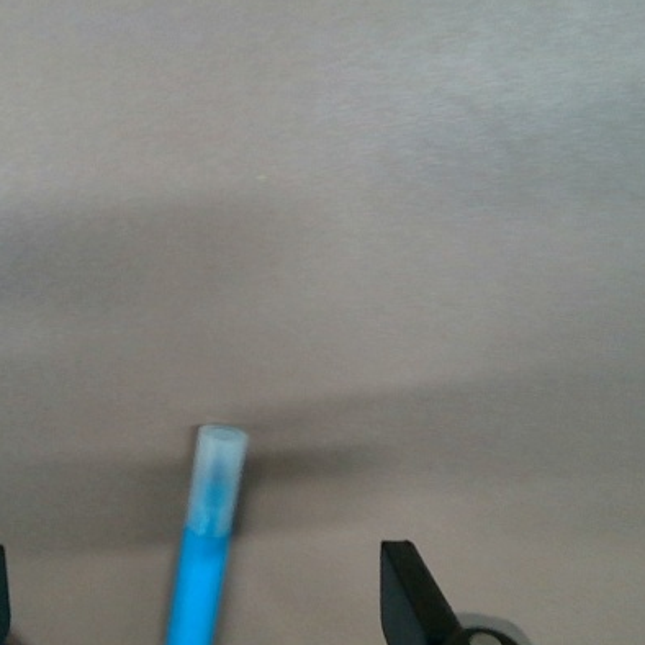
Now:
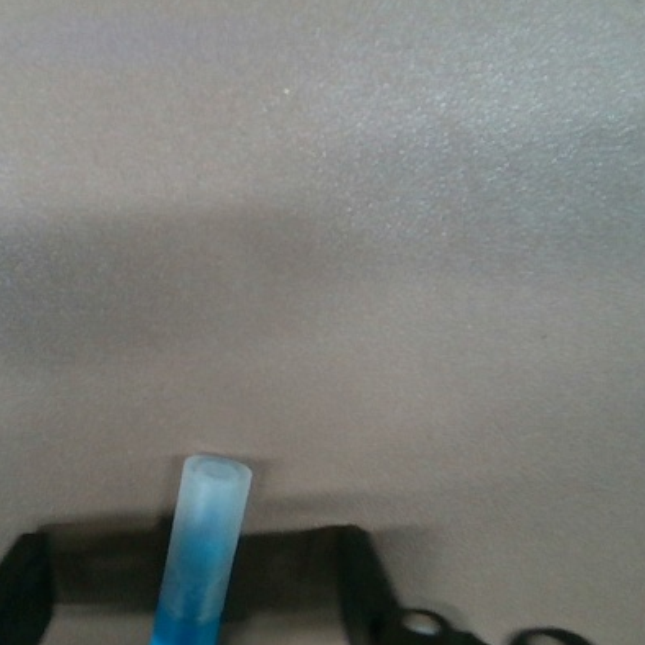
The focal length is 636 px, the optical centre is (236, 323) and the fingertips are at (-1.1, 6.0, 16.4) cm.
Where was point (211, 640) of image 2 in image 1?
[226, 546]
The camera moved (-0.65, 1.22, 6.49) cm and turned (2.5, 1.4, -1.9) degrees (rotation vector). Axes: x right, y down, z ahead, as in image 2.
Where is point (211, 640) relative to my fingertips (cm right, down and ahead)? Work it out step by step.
Match in image 1: (226, 546)
Lens distortion: small
Without the rotation = (226, 546) rotated by (-2.5, -1.4, 1.9) degrees = (202, 577)
Disparity in y = 577 − 640 = -63 px
Pixels from centre = 577 − 323 = 254 px
Depth = (focal length × move down − pixels from centre × move ahead) ÷ disparity = (636 × 1.22 − 254 × 6.49) ÷ (-63) = (775.92 − 1648.46) ÷ (-63) = -872.54 ÷ (-63) = 13.8 cm
Right of the camera = (x − centre x) × depth ÷ focal length = (211 − 236) × 13.8 ÷ 636 = -0.5 cm
Down from the camera = (y − centre y) × depth ÷ focal length = (640 − 323) × 13.8 ÷ 636 = 6.9 cm
From the fingertips = (right, down, depth) − fingertips = (-0.5, 6.9, 13.8) − (-1.1, 6.0, 16.4) = (0.6, 0.9, -2.6) cm
Between the fingers? maybe
